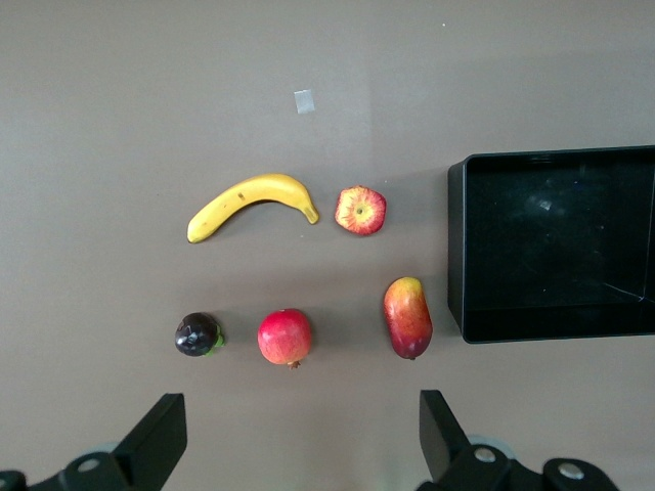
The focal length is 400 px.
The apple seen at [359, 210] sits 52 cm from the camera.
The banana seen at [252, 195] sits 54 cm from the camera.
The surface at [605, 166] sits 57 cm from the camera.
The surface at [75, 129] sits 56 cm from the camera.
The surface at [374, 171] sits 57 cm from the camera.
